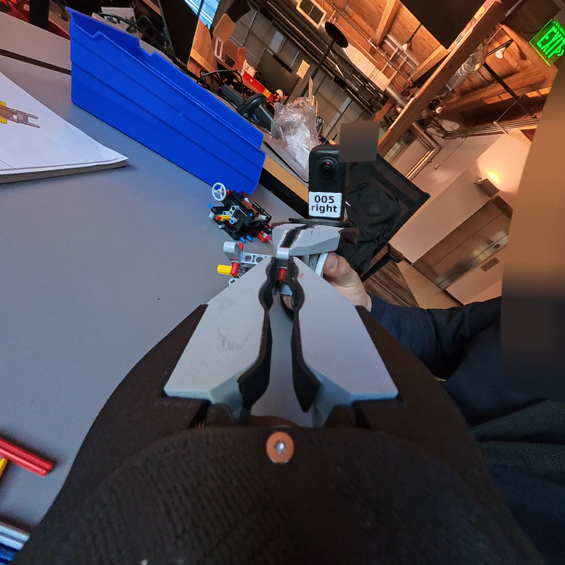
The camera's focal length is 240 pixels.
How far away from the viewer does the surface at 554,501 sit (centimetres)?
15.9
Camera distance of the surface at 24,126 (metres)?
0.242
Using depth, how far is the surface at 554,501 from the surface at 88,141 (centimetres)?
54.5
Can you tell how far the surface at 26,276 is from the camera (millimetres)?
154
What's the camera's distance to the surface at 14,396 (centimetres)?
11.5
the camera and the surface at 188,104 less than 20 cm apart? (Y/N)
N
